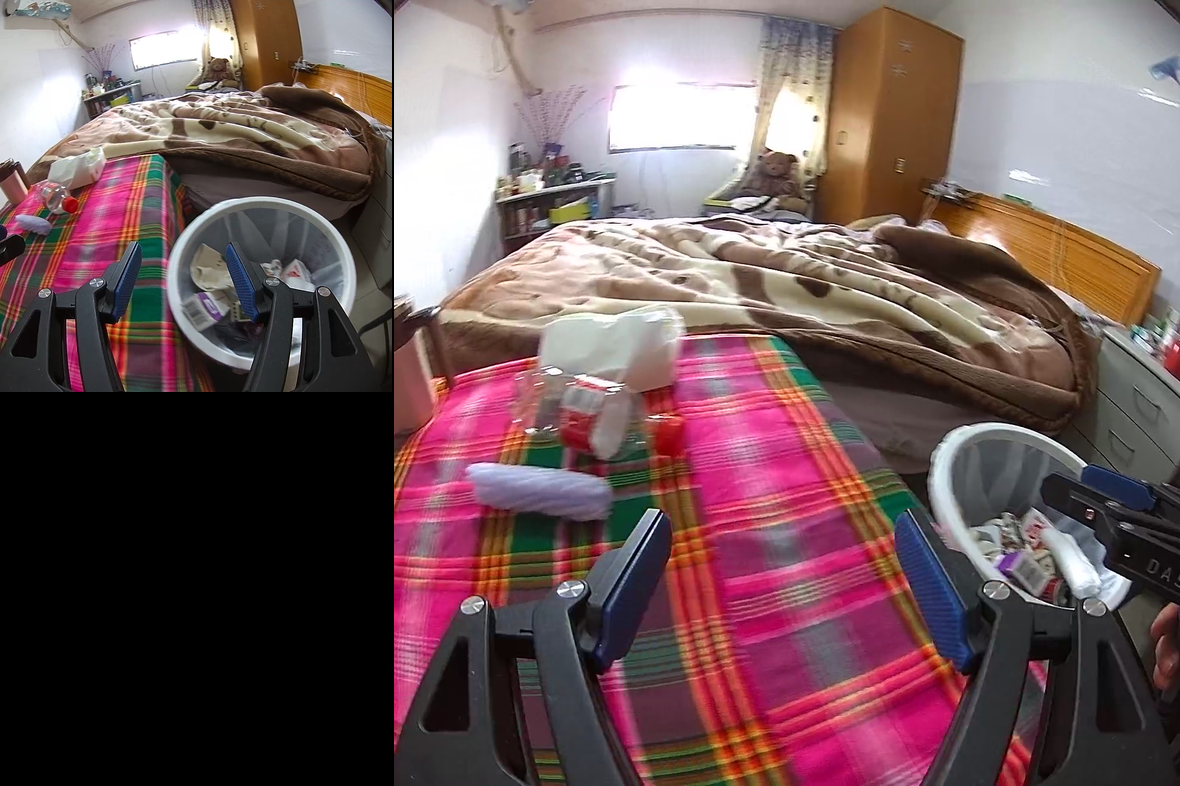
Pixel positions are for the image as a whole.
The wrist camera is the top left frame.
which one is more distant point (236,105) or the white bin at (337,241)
Point (236,105), by depth.
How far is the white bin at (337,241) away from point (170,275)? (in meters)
Roughly 0.225 meters.
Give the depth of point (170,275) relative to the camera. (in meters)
0.195 meters or so.
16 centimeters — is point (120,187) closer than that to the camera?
No
